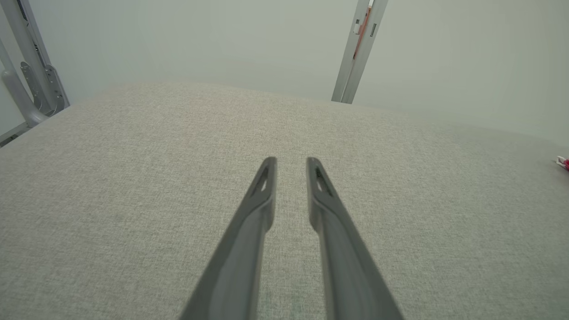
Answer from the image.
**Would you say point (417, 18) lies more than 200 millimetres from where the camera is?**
Yep.

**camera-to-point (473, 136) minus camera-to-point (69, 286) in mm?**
259 millimetres.

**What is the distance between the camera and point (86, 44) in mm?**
670 millimetres.

